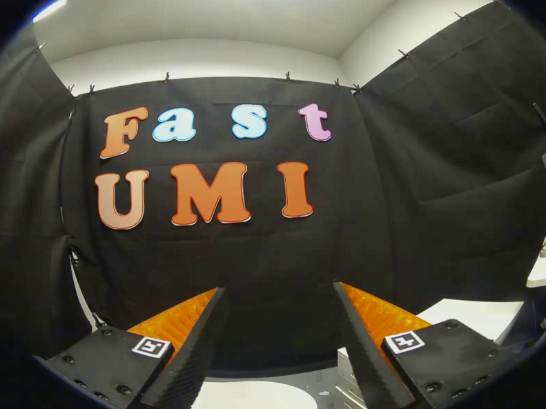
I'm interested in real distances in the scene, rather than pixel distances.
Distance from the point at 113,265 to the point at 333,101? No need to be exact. roughly 1.95m
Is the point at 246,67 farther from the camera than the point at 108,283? yes
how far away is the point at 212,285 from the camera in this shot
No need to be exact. roughly 1.05m
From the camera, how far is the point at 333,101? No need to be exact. roughly 1.52m
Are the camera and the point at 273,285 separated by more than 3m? no
